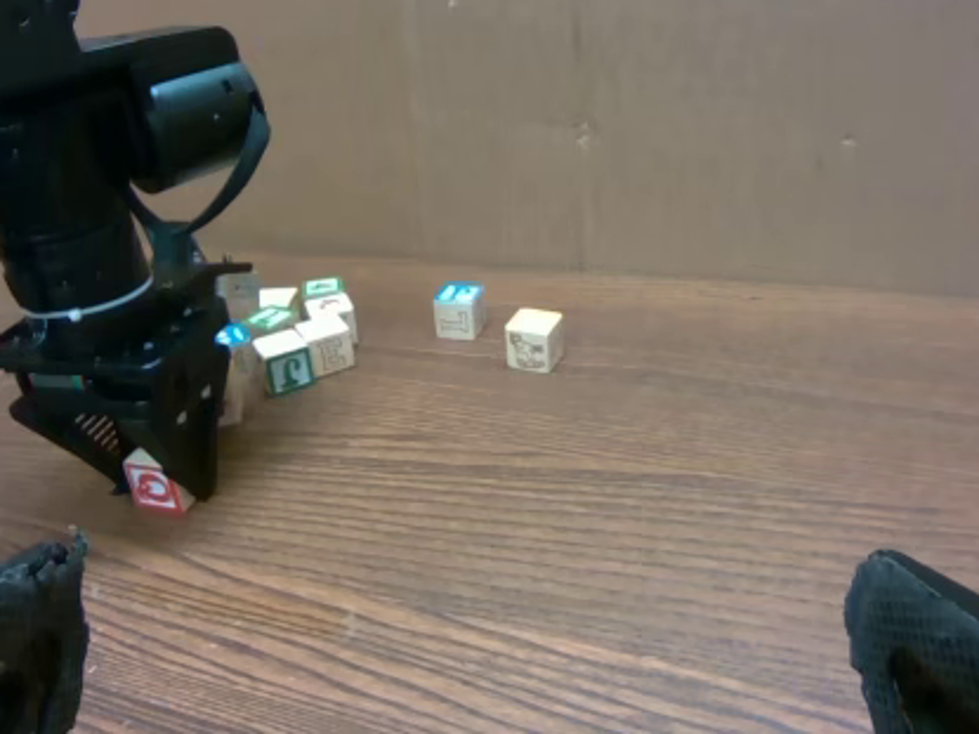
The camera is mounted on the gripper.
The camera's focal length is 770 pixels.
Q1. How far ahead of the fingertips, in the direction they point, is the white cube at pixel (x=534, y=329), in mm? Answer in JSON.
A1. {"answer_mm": 370}

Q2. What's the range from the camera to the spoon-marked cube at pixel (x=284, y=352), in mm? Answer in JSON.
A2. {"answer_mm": 493}

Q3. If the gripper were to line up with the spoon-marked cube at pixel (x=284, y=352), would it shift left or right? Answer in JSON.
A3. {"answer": "left"}

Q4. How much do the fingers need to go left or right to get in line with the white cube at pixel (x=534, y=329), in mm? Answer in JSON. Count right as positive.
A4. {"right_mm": 30}

